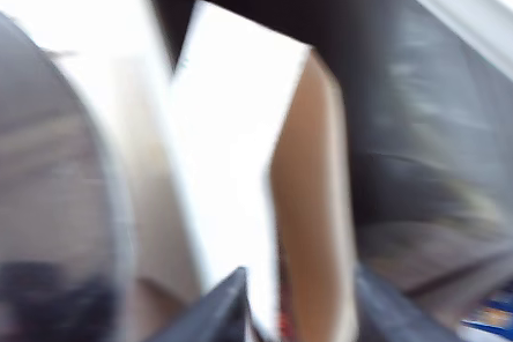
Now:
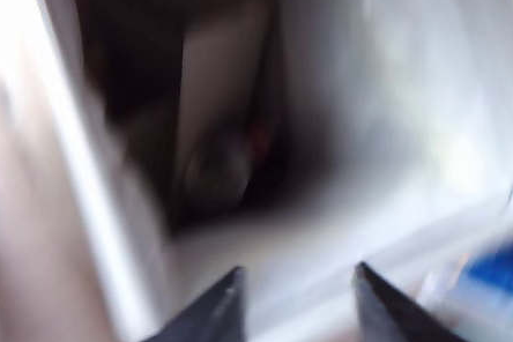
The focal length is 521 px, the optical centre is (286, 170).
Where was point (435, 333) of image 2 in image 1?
on the gripper
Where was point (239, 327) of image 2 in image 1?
on the gripper
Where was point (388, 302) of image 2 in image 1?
on the gripper
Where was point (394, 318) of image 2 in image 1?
on the gripper
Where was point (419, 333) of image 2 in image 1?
on the gripper
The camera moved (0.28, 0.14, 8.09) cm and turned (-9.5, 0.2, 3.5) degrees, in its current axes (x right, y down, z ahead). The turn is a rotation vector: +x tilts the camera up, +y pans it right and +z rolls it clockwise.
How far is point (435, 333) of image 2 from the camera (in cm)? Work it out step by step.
In image 1: it moves with the camera, so can't triangulate
Estimated depth ≈ 9.4 cm
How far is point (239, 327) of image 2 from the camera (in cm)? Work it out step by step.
In image 1: it moves with the camera, so can't triangulate
Estimated depth ≈ 11.9 cm
